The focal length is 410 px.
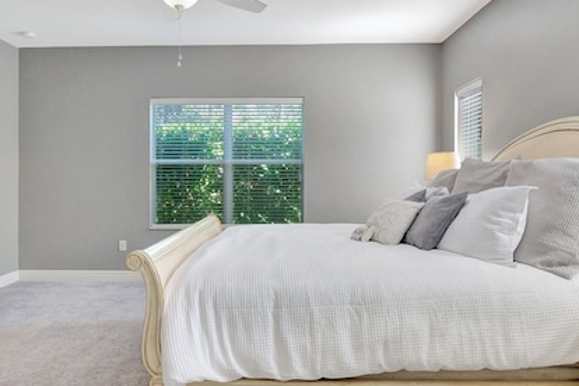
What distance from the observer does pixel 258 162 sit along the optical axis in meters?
4.70

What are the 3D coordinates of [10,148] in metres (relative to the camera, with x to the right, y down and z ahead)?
(-3.09, -0.49, 4.39)

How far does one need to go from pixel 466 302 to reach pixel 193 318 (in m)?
1.03

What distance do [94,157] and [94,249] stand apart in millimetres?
1046

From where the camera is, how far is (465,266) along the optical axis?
177cm

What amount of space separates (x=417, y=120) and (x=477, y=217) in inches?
110

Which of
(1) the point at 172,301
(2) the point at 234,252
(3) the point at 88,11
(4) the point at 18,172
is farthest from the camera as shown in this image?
(4) the point at 18,172

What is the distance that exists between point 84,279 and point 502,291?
434 centimetres

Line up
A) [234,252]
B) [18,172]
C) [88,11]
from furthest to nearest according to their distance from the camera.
[18,172] → [88,11] → [234,252]

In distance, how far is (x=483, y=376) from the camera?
1662 mm

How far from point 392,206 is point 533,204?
777 millimetres

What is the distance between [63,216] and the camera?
14.9 feet

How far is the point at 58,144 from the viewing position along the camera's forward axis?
453cm

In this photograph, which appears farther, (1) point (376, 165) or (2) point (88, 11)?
(1) point (376, 165)

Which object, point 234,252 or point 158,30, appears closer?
point 234,252

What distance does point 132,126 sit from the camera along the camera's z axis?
4.56 metres

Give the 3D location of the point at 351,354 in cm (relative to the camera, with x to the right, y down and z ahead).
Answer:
(23, 61, 158)

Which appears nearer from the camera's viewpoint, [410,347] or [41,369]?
[410,347]

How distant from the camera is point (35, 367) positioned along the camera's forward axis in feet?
7.95

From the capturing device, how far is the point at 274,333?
1.57 metres

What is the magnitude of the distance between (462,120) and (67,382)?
4.00 metres

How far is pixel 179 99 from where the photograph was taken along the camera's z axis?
4.57 m

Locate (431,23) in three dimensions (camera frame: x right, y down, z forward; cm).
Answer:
(134, -162, 398)
